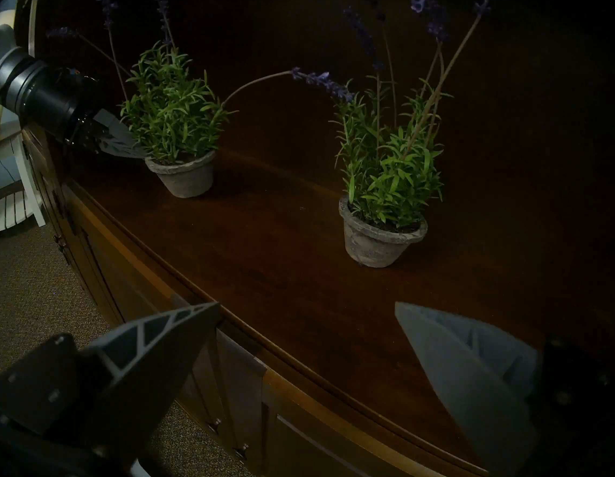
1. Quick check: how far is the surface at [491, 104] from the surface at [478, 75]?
3.7cm
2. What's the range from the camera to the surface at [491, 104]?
26.9cm
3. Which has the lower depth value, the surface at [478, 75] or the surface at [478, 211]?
the surface at [478, 75]
